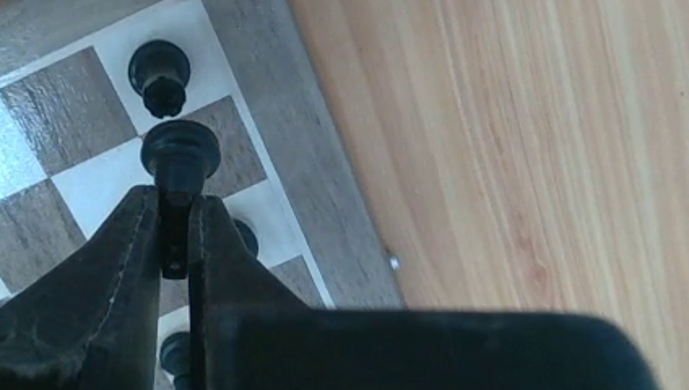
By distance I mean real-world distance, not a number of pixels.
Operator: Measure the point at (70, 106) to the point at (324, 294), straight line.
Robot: 10.7 cm
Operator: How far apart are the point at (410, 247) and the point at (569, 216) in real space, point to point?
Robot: 6.3 cm
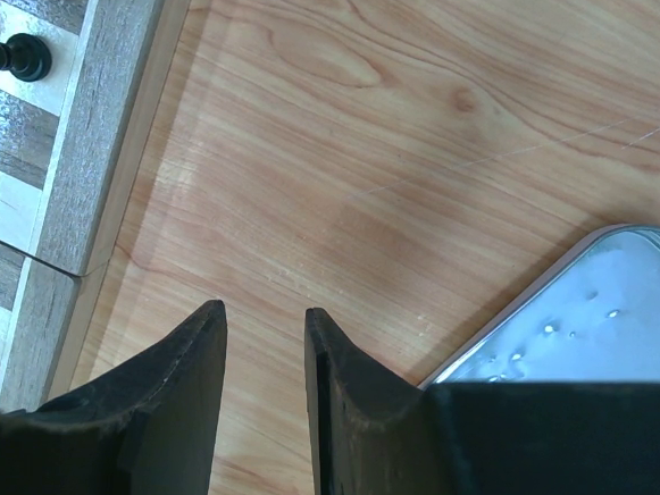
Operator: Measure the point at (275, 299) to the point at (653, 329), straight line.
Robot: 15.2 cm
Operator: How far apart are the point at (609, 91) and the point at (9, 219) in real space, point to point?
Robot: 22.8 cm
